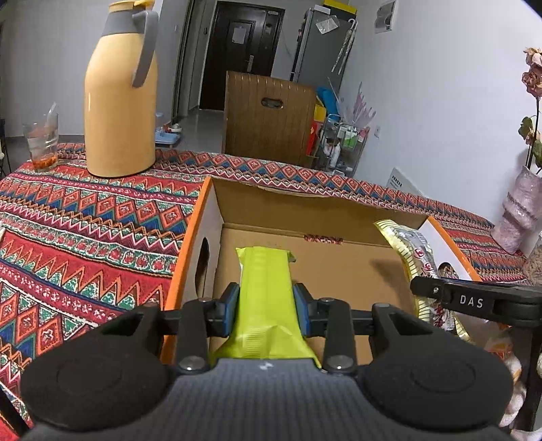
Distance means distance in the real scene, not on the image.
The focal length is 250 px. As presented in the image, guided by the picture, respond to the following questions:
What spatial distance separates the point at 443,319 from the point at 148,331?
9.73 inches

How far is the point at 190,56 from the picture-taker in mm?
3030

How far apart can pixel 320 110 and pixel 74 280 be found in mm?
2518

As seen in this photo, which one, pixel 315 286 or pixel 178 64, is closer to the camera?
pixel 315 286

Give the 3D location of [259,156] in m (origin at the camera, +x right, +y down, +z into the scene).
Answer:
(-0.032, -0.298, 1.048)

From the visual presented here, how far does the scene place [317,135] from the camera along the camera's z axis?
1807 millimetres

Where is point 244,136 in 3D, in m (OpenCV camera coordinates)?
(-0.091, -0.365, 0.981)

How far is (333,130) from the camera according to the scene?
185.0cm

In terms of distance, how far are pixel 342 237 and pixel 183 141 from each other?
2.735m

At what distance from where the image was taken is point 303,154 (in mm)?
1085

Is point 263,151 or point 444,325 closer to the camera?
point 444,325

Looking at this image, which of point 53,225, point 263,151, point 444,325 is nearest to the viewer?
point 444,325

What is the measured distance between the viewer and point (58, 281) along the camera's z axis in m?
0.195

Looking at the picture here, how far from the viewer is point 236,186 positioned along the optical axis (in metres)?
0.293

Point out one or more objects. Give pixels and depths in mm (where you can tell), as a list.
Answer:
- glass [42, 142]
- red patterned tablecloth [85, 221]: 276 mm
- tall yellow thermos jug [120, 102]: 310 mm
- lime-green snack packet [266, 271]
- open cardboard box [210, 204]
- silver packet [415, 251]: 229 mm

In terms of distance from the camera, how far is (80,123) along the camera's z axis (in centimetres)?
215.0

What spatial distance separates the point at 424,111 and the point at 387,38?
925 mm

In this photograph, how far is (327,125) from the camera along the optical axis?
1934 millimetres
